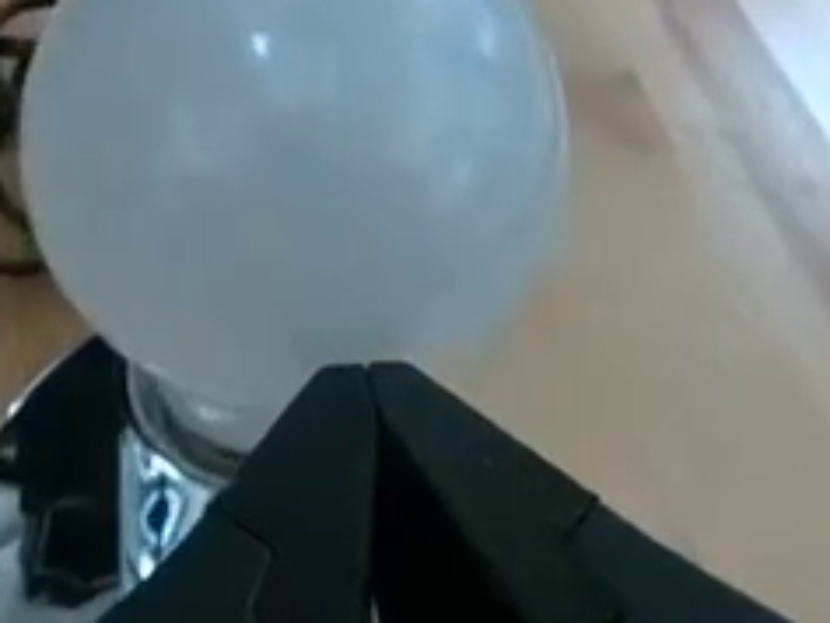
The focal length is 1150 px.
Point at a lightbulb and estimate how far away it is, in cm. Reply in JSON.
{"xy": [295, 117], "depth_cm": 11.6}
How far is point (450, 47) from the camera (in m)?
0.12
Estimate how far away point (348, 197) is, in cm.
11.8
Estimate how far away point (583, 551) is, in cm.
7.0
